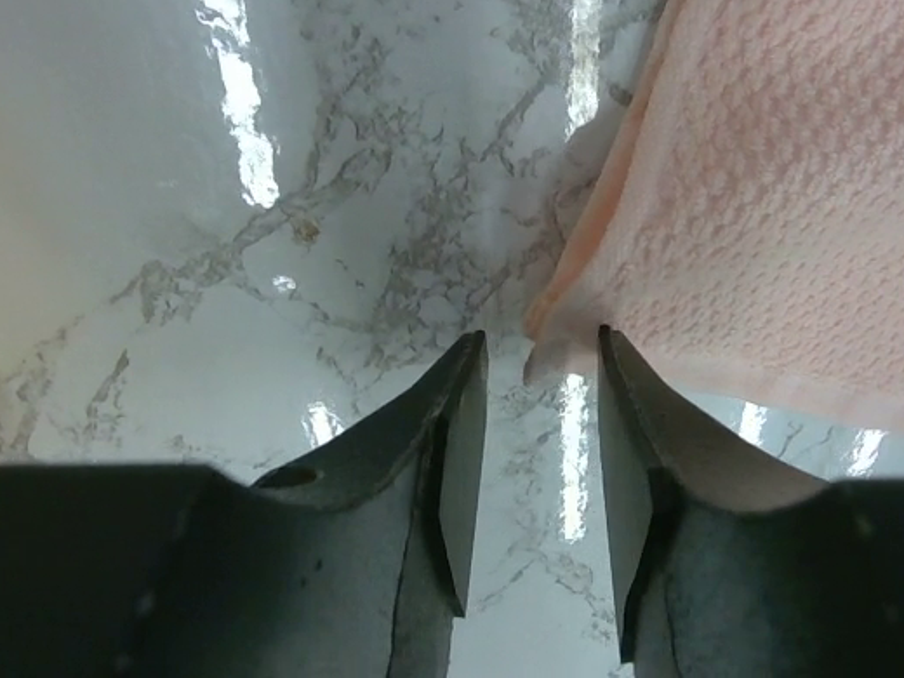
> What's the lateral misalignment of the pale pink towel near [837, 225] relative to the jaws in m? Answer in JSON. Positive means right.
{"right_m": 0.07}
> how far ahead of the gripper tips is the pale pink towel along its axis
(in m) Answer in JSON.
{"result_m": 0.02}
